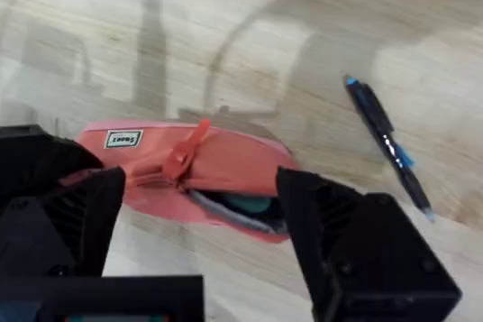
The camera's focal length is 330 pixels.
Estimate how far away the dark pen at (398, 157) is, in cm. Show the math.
Actual size ≈ 14.8 cm
Endpoints: (350, 77), (434, 217)
Size in pixels = sqrt((434 - 350)^2 + (217 - 77)^2) = 163 px
Distance from the camera = focal length * actual size / size in pixels = 330 * 14.8 / 163 = 30.0 cm
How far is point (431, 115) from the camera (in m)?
0.27
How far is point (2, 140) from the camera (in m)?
0.22
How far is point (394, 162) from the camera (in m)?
0.29
